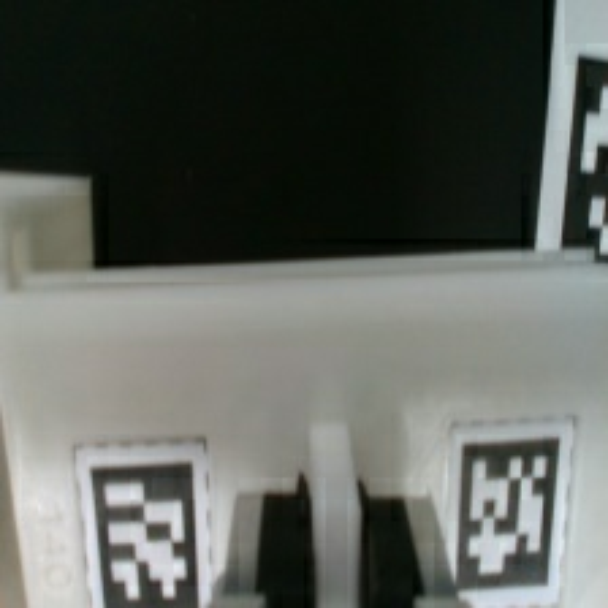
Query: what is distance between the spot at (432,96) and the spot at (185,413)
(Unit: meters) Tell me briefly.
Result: approx 0.110 m
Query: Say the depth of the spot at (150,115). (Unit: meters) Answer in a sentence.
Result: Its depth is about 0.136 m.
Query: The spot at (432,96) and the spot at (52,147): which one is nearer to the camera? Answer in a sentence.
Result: The nearer one is the spot at (52,147).
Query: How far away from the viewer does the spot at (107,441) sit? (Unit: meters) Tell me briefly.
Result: About 0.085 m.
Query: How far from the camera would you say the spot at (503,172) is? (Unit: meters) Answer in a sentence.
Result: The camera is 0.161 m from the spot at (503,172).
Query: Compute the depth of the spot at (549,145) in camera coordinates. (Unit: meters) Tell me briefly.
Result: Roughly 0.163 m from the viewpoint.
